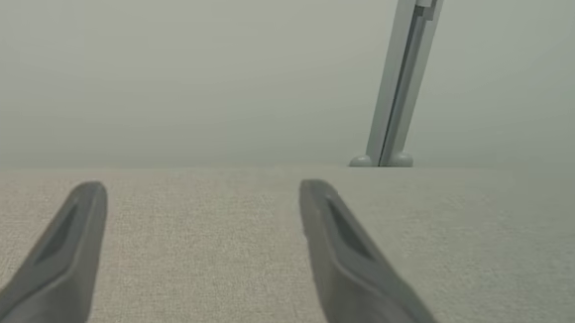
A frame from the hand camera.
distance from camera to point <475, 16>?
about 76 cm

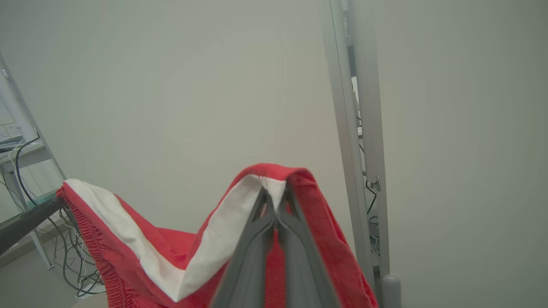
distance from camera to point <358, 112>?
about 26 cm

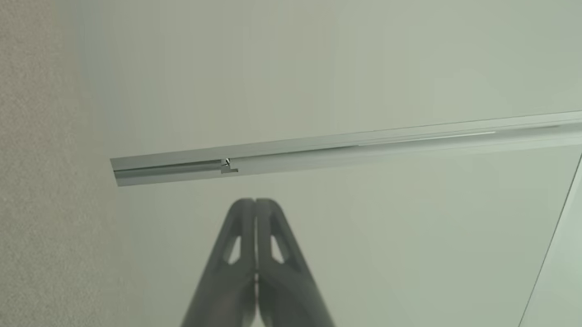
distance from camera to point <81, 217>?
about 32 cm

